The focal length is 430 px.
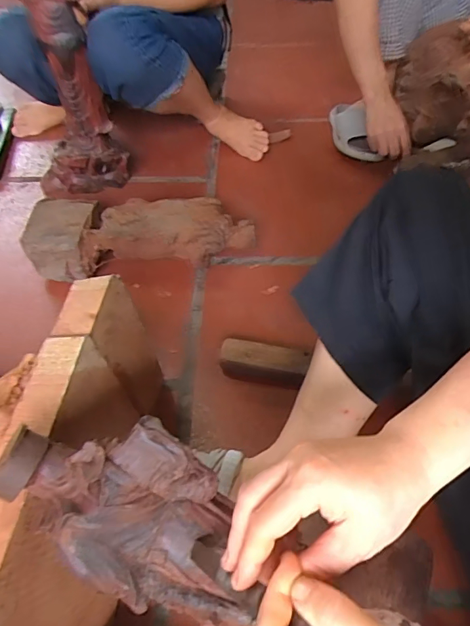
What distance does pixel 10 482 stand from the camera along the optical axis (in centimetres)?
28.4

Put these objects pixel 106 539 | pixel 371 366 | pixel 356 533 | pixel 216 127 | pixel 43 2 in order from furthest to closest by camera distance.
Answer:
pixel 216 127
pixel 43 2
pixel 371 366
pixel 106 539
pixel 356 533

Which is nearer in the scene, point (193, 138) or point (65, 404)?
point (65, 404)

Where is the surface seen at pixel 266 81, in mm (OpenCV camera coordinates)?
(93, -689, 1289)

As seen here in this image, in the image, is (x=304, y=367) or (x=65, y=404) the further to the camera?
(x=304, y=367)

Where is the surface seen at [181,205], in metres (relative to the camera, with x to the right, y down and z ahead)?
(-0.095, -0.191, 0.766)

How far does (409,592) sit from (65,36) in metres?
0.882

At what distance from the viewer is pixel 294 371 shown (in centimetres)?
60.6

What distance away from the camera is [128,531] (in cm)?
30.8

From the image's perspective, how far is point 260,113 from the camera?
126.2 cm

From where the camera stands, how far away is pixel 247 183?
3.146ft

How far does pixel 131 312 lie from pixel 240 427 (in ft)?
0.713

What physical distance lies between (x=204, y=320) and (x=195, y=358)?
0.239 ft

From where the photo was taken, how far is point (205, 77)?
3.064ft

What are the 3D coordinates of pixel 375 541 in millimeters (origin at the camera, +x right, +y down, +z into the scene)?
(85, 137, 260)

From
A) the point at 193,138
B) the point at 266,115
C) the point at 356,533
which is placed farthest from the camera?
the point at 266,115

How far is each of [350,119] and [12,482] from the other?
3.332 feet

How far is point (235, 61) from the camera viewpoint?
54.73 inches

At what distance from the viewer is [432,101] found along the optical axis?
846mm

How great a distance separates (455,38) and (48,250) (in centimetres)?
86.9

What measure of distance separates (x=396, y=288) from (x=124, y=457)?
0.287 metres

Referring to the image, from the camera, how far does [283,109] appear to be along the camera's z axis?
1.270 metres

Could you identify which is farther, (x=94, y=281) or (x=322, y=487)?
(x=94, y=281)
